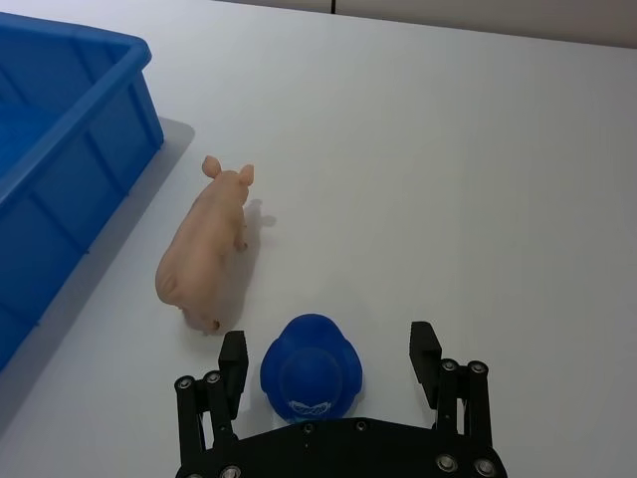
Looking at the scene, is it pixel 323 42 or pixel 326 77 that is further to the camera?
pixel 323 42

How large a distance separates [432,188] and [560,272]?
0.312 feet

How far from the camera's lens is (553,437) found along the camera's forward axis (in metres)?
0.18

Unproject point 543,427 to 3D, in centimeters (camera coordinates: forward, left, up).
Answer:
(18.7, -10.9, -9.1)

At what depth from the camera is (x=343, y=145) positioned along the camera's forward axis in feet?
0.97

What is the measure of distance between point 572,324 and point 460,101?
19.7 cm

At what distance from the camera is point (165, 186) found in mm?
270

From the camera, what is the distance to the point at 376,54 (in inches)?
14.35

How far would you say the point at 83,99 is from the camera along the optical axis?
20.7cm

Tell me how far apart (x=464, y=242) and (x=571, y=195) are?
0.09 metres

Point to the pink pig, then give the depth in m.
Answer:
[203,262], 0.182 m

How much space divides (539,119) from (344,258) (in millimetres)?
209

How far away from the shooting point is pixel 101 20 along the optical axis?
1.294 feet

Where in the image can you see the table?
(477, 179)

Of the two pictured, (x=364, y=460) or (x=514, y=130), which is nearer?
(x=364, y=460)

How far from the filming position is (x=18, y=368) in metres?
0.20

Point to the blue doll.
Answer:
[310,370]

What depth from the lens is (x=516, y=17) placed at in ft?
1.26

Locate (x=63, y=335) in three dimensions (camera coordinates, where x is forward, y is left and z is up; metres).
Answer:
(0.208, 0.136, -0.051)

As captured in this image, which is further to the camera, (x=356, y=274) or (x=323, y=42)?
(x=323, y=42)
